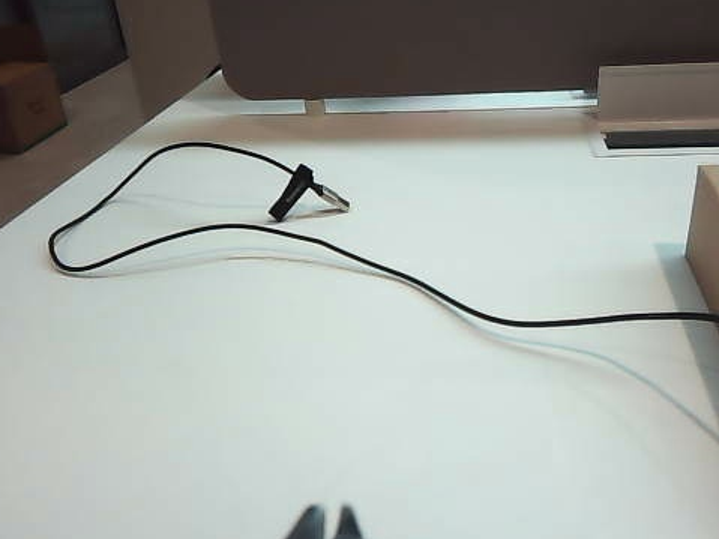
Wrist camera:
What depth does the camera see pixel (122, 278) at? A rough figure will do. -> About 50 cm
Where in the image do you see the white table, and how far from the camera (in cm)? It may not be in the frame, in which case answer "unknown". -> (206, 439), 35 cm
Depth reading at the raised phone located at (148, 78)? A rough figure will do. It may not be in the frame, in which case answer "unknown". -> unknown
